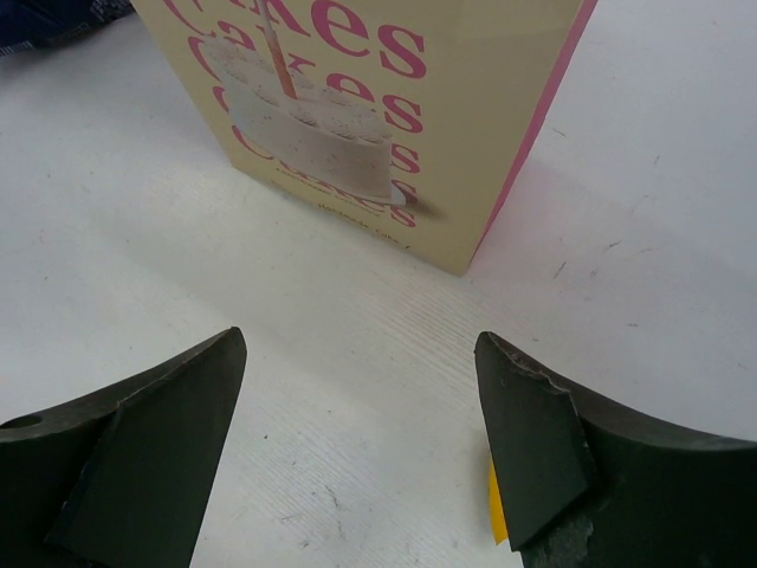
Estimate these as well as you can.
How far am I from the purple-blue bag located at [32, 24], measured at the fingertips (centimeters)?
About 42.5 centimeters from the purple-blue bag.
